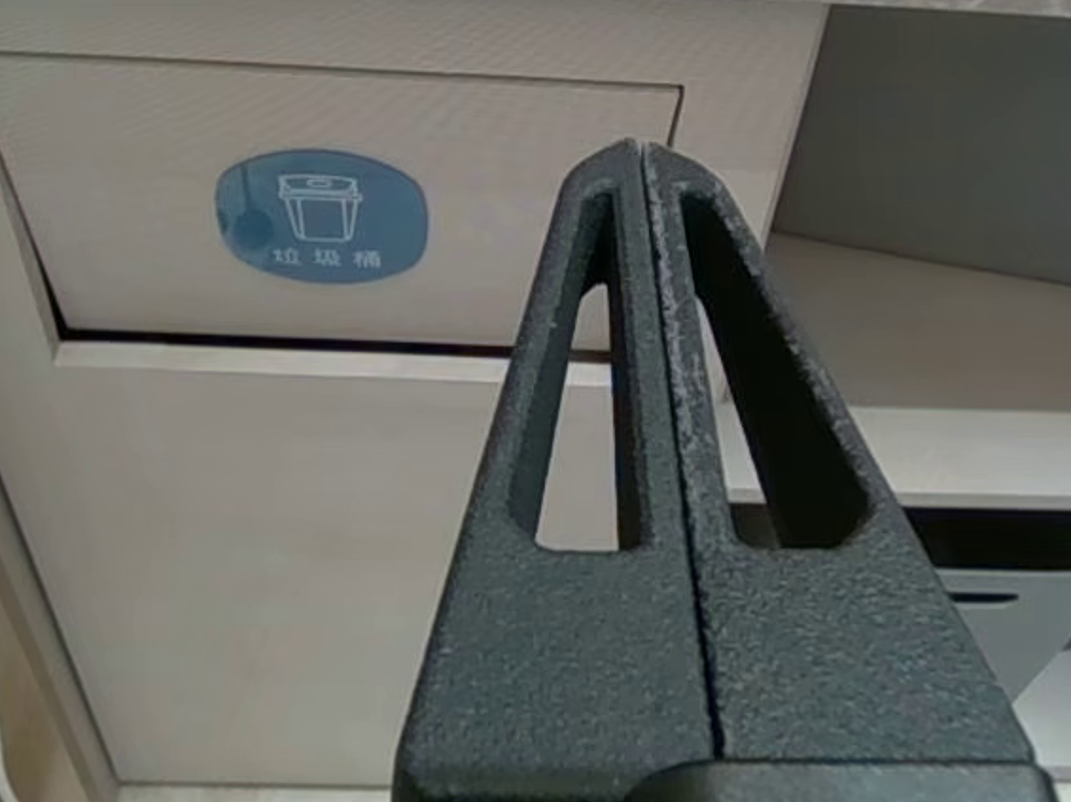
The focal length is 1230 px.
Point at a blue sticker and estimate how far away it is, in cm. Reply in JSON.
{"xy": [318, 212], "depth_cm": 59.7}
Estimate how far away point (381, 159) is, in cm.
56.8
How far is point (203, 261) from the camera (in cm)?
62.6
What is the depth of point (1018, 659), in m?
0.96
